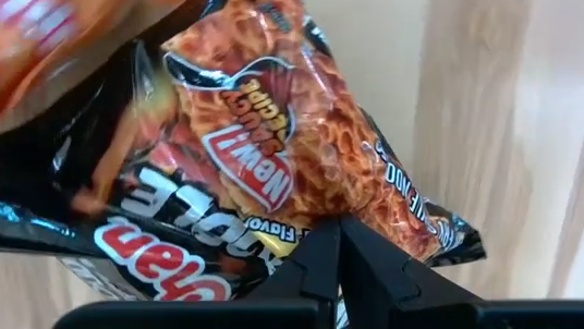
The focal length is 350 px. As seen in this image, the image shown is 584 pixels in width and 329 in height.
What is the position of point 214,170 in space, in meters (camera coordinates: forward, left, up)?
(0.094, 0.020, -0.002)

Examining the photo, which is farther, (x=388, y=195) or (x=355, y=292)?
(x=388, y=195)

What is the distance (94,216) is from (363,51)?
0.10 m

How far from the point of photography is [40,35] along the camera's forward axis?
0.259ft

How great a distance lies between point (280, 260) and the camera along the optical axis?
100 mm

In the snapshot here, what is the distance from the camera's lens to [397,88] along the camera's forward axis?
0.13 m

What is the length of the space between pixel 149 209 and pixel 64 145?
28 millimetres

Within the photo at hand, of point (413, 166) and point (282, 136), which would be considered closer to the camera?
point (282, 136)

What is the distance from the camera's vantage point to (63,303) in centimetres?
12.9

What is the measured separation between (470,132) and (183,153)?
0.12 metres

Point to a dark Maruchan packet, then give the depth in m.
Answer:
[267, 133], 0.097 m

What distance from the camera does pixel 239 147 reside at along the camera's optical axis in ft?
0.31

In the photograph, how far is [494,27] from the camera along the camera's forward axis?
0.14 m

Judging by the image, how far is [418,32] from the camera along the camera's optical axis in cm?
13.0

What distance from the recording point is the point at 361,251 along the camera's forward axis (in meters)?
0.08

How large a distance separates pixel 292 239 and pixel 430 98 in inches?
3.20

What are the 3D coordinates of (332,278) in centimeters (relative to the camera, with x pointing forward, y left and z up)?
(6.6, -0.8, -2.1)

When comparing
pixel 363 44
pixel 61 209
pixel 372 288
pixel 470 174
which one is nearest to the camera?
pixel 372 288
